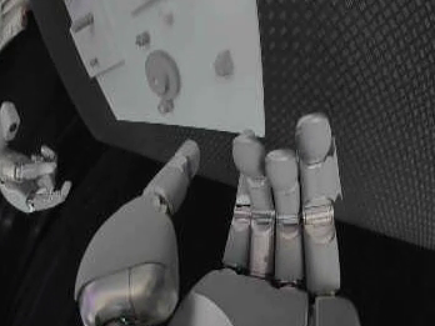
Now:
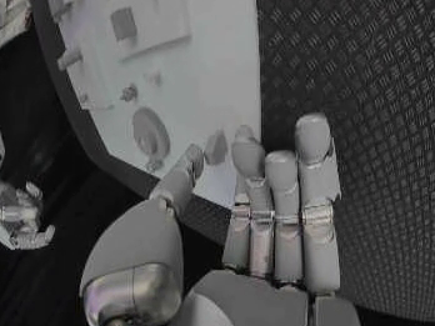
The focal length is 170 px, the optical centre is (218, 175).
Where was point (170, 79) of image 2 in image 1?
[182, 17]
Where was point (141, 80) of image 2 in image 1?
[154, 24]
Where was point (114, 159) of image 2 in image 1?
[122, 122]
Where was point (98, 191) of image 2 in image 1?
[103, 173]
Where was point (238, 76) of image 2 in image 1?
[239, 2]
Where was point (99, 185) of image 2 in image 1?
[104, 167]
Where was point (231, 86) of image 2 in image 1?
[235, 12]
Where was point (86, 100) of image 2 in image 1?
[96, 63]
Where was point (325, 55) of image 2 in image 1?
out of view
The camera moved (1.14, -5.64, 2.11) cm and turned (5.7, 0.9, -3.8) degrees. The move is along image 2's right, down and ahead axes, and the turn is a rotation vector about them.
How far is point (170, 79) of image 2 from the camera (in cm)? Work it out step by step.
In image 1: (182, 17)
Lens distortion: too large to triangulate
Estimated depth ≈ 15.3 cm
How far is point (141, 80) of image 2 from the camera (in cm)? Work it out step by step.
In image 1: (154, 24)
Lens distortion: too large to triangulate
Estimated depth ≈ 17.3 cm
